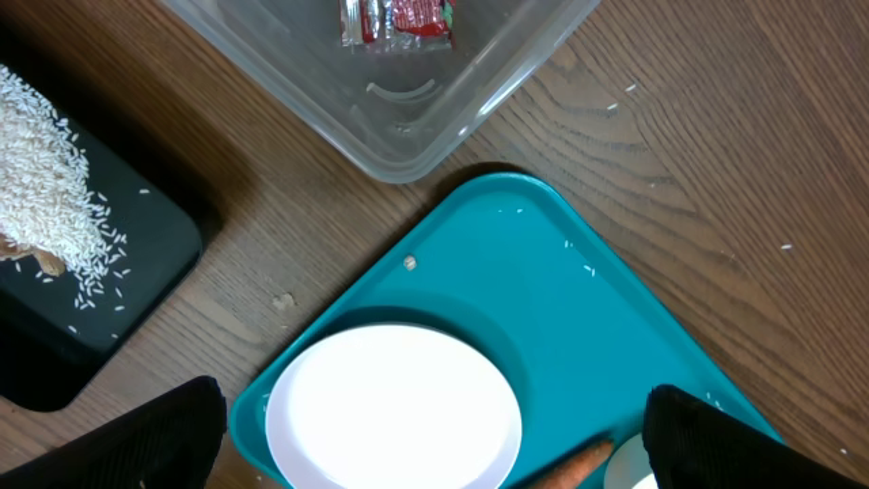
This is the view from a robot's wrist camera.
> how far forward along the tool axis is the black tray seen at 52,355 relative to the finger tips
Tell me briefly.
Looks like 0.177 m.
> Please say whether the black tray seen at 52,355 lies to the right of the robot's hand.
nope
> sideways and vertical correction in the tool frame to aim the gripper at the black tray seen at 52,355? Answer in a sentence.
Go 0.277 m left and 0.138 m down.
